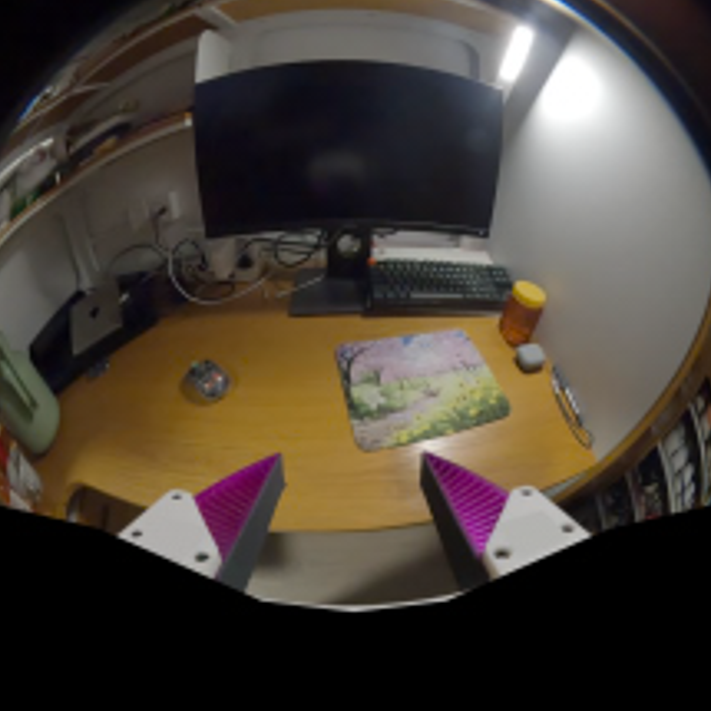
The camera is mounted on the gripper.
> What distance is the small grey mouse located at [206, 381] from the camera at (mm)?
430 mm
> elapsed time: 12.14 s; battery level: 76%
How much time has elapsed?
12.14 s have elapsed.
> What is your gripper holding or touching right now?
Your gripper is open and isn't holding or touching anything.
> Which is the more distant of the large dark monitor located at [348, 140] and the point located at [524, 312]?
The point located at [524, 312]
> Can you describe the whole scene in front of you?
You are facing a wooden desk with a large dark monitor, a black keyboard and a mat printed with a colourful garden scene. A jar with a yellow lid stands on the right, and cables are tangled against the wall behind the desk. Shelves run along the left side, and a bright light shines at the upper right.
